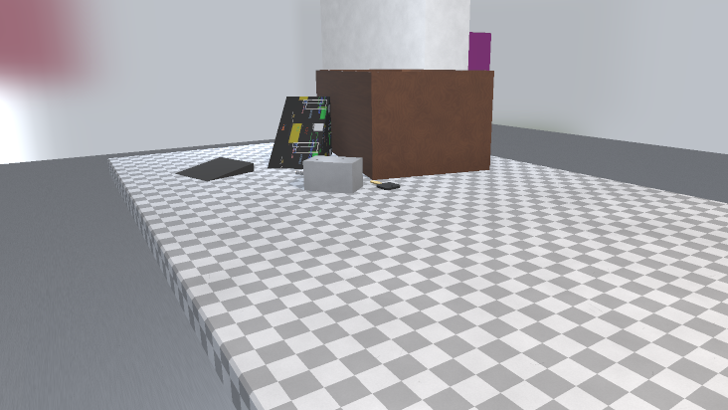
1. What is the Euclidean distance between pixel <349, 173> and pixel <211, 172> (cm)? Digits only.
24
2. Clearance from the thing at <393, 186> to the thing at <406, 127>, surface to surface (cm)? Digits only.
1
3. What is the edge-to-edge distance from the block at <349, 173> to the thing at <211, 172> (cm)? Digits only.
13
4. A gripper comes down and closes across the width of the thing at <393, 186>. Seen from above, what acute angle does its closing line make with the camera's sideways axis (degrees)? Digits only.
36
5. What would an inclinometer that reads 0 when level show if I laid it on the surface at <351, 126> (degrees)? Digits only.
90
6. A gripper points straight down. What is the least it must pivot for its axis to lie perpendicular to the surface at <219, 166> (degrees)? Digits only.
9
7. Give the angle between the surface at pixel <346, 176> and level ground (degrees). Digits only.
90
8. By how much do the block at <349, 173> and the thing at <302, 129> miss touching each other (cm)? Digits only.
9
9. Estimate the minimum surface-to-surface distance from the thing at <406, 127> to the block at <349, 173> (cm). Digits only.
4
